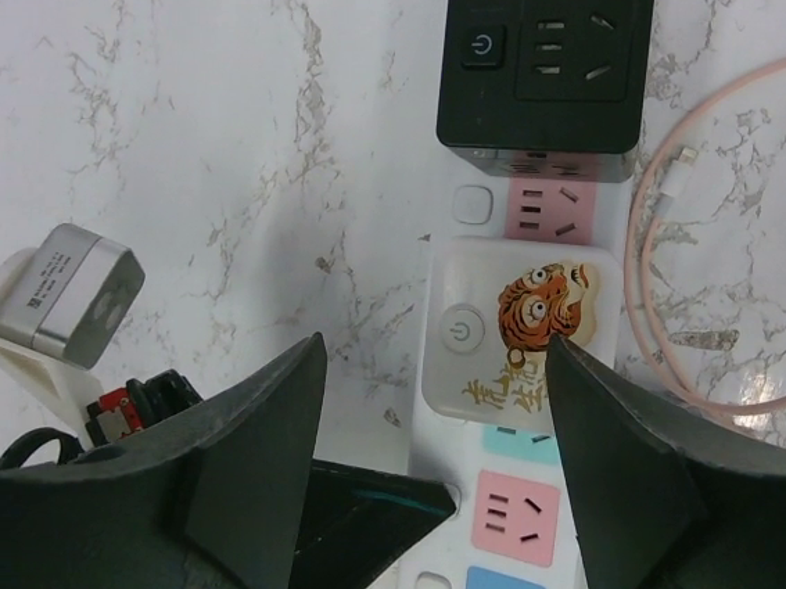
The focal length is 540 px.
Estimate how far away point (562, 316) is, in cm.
15.4
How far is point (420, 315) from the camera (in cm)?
26.4
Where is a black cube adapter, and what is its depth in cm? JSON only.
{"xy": [546, 43], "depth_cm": 15.4}
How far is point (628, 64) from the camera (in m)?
0.147
